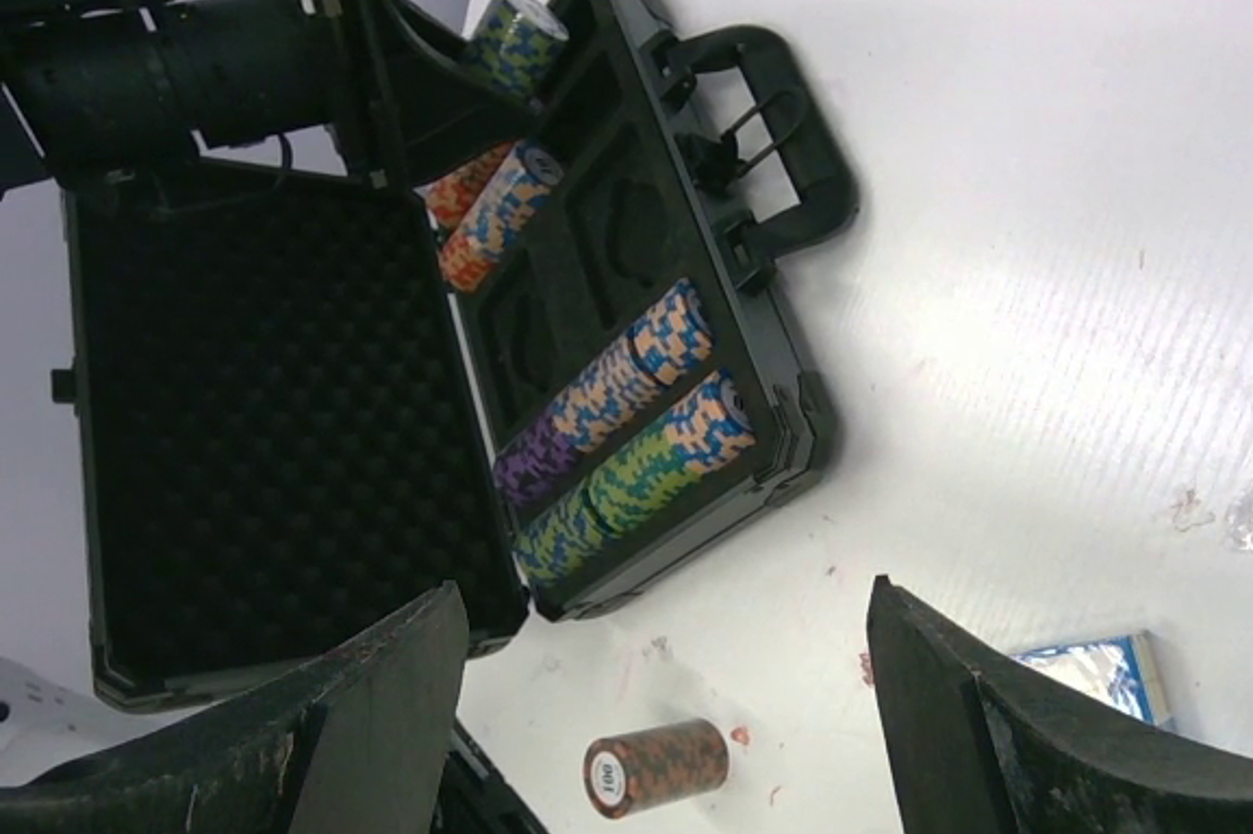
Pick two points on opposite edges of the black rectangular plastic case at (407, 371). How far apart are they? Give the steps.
True size ≈ 40.3 cm
Edge pixels: (88, 514), (850, 175)
Size in pixels = √((850 − 88)² + (514 − 175)²) = 834 px
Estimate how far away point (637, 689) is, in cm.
51.2
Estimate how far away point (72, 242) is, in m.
0.467
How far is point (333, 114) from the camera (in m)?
0.374
